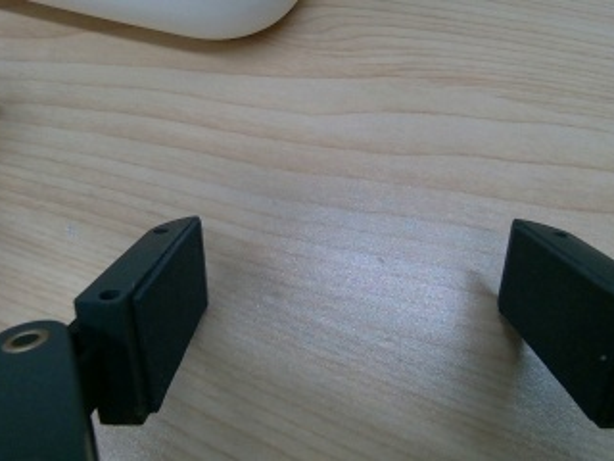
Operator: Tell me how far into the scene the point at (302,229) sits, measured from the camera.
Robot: About 11.2 centimeters.
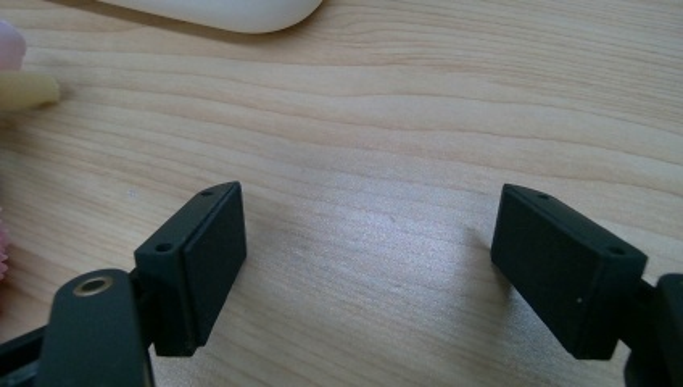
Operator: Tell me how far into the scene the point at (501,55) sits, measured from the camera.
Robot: About 14.3 centimeters.
